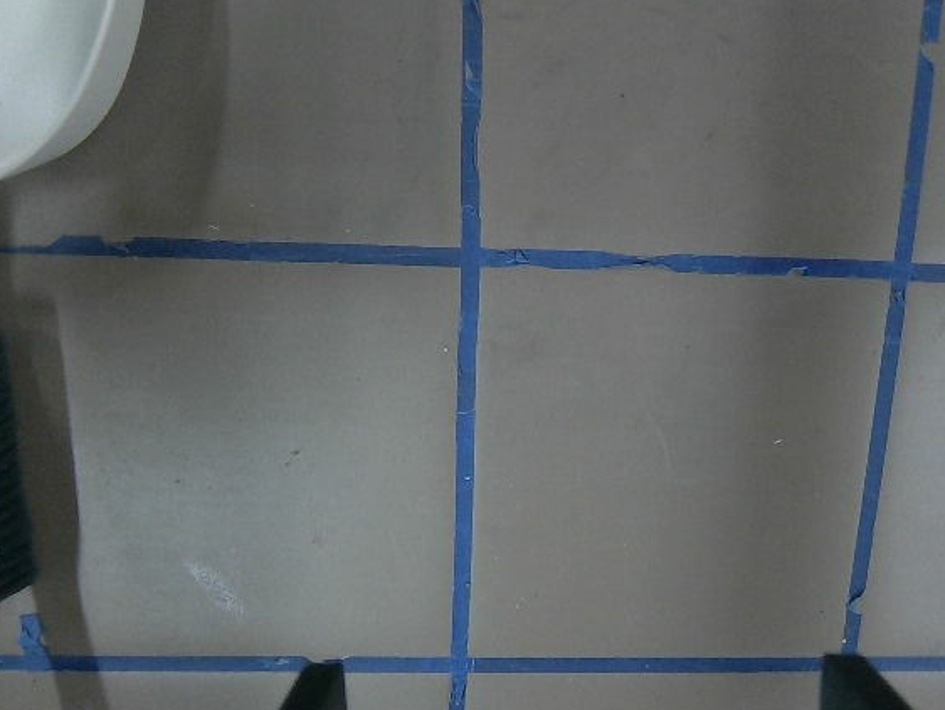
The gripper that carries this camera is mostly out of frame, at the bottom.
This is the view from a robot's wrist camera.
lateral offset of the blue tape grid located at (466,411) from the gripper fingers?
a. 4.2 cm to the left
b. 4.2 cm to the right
a
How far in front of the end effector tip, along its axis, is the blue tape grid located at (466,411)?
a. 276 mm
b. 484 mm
a
